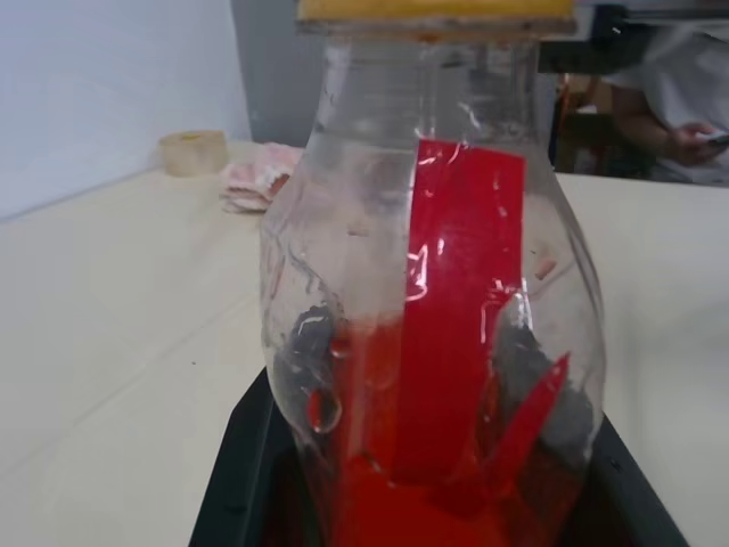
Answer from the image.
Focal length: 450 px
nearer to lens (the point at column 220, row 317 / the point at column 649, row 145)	The point at column 220, row 317
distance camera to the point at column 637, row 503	6.1 cm
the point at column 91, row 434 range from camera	25.6 cm
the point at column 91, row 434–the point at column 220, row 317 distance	11.9 cm
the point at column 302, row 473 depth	6.4 cm
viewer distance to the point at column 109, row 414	26.9 cm
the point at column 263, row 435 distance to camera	6.5 cm
